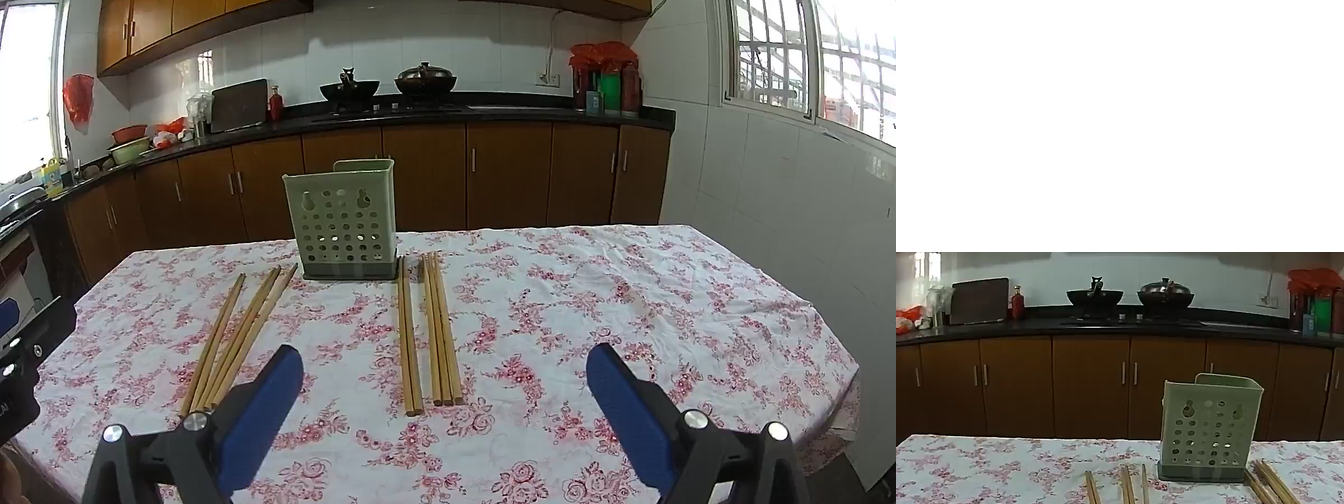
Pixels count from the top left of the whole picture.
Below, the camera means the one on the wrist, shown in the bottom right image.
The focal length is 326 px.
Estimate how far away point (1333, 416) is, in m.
1.62
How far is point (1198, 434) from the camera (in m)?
0.42
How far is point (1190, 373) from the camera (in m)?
1.56
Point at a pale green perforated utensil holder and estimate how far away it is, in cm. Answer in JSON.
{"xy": [1208, 430], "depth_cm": 41.9}
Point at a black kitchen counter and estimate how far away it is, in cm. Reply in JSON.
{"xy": [1161, 324], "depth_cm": 154.6}
